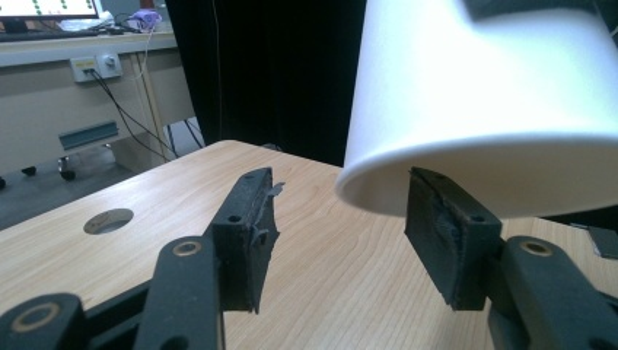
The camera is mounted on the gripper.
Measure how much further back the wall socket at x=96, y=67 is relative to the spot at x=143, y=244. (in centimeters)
90.3 centimetres
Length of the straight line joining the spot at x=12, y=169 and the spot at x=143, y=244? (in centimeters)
121.6 centimetres
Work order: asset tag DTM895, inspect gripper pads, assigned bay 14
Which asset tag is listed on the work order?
DTM895
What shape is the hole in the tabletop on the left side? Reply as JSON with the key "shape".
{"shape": "round"}
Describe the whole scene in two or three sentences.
A dark two-fingered gripper reaches over a light wood-grain tabletop, with a large white cup-like object upside down at the upper right. Behind it are a black curtain-like backdrop and, on the left, another desk with cables and part of a lit screen. A grey floor with some caster wheels shows beneath that desk.
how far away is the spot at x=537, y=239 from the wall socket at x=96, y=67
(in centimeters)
150.9 centimetres
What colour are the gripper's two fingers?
Black
